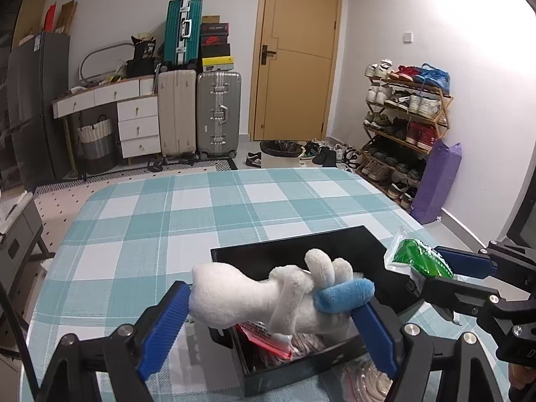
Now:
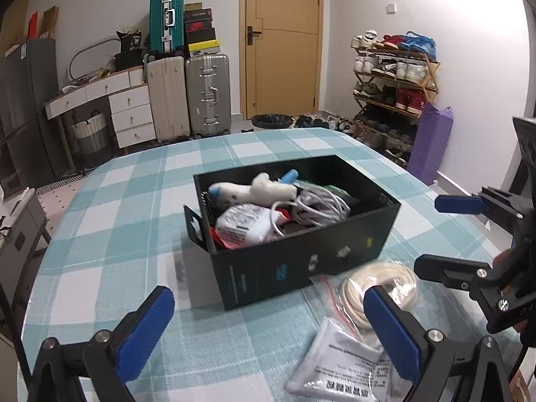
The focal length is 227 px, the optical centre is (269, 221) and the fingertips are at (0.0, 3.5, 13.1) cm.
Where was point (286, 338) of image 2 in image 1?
out of view
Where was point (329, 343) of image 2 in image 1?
out of view
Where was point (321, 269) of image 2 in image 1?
[343, 360]
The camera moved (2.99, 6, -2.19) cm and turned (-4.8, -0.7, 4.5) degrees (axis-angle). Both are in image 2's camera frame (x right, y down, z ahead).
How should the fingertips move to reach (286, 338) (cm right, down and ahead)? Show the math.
Match in image 1: out of view, so can't triangulate
Estimated depth: about 16.6 cm
Right of the camera: about 1.3 cm
Down from the camera: about 9.4 cm
Offset = (right, down, depth) - fingertips = (1.3, 9.4, 16.6) - (0.0, 3.5, 13.1) = (1.3, 5.9, 3.5) cm
Would closing now pinch that exact spot? no
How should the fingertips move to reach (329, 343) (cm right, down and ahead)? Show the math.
Match in image 1: out of view, so can't triangulate
Estimated depth: about 14.5 cm
Right of the camera: about 4.4 cm
Down from the camera: about 9.0 cm
Offset = (right, down, depth) - fingertips = (4.4, 9.0, 14.5) - (0.0, 3.5, 13.1) = (4.4, 5.5, 1.4) cm
Would closing now pinch that exact spot? no
